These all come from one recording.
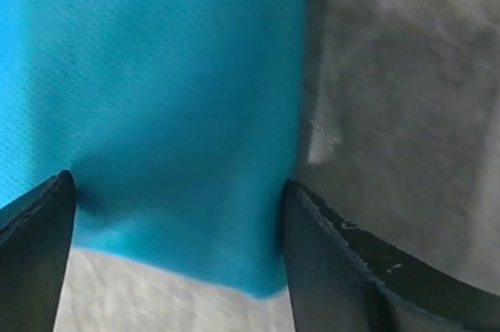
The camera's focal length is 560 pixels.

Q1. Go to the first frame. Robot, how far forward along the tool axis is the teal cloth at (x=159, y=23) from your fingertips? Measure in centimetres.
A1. 2.0 cm

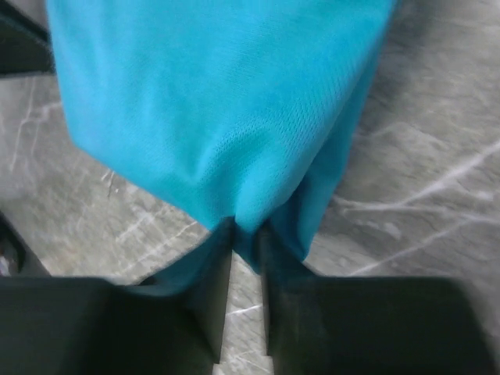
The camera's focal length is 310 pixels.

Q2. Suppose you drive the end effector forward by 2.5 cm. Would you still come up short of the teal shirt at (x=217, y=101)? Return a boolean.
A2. True

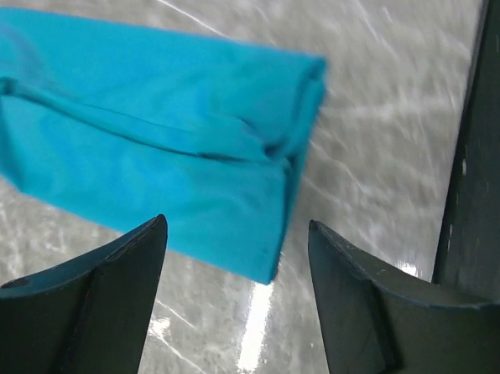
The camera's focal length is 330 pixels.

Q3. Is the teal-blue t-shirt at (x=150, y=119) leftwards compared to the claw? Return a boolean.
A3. True

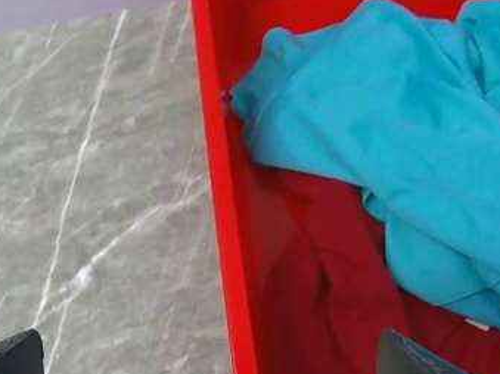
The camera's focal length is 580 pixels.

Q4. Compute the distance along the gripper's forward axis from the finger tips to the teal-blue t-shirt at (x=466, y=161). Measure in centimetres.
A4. 21.6 cm

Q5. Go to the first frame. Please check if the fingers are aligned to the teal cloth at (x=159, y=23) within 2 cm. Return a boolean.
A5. False

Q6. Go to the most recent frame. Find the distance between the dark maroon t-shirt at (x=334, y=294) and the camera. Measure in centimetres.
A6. 38.1 cm

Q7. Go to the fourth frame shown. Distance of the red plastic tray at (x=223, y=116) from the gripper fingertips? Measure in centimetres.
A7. 26.7 cm

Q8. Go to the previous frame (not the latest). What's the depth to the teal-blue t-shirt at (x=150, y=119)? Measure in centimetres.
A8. 33.7 cm

